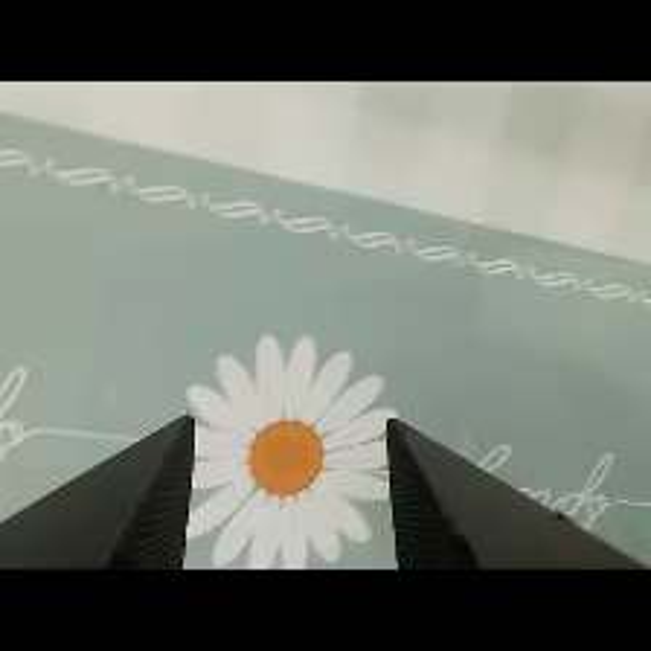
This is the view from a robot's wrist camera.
Input: Using depth, how far is the spot at pixel (498, 376) from the spot at pixel (329, 539)? Report lengths in inches. Return JSON.
Output: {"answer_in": 4.8}
Input: i need the depth for the spot at pixel (498, 376)
Report lengths in inches. Return JSON.
Output: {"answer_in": 14.6}
Input: Is it the case that the spot at pixel (47, 161) lies farther from the camera than the spot at pixel (550, 111)? Return JSON.
Output: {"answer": false}
